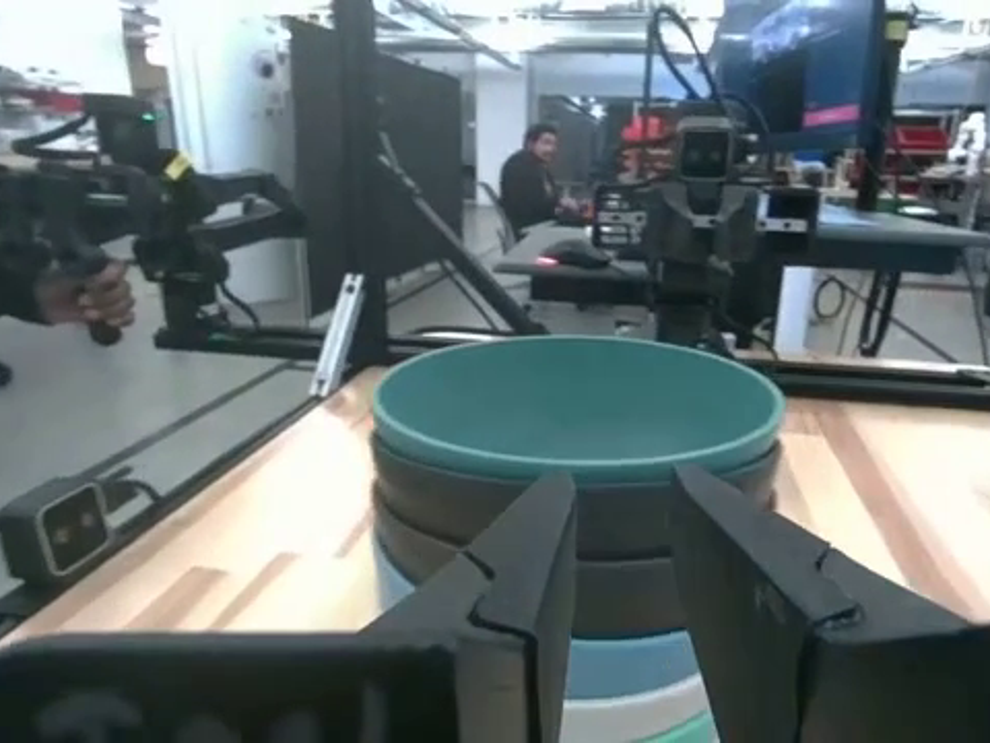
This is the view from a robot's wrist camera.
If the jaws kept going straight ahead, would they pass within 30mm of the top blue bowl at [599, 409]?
No
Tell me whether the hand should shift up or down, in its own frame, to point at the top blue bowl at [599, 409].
Down
